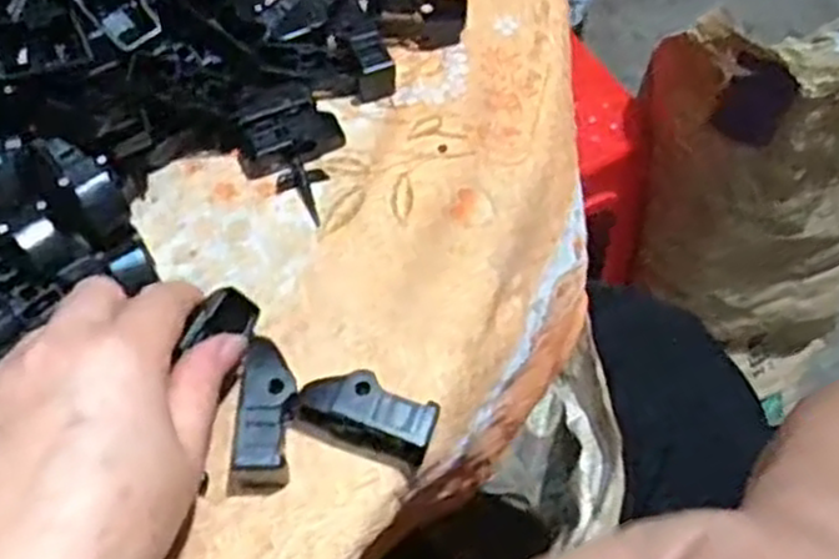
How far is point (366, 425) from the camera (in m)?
0.308
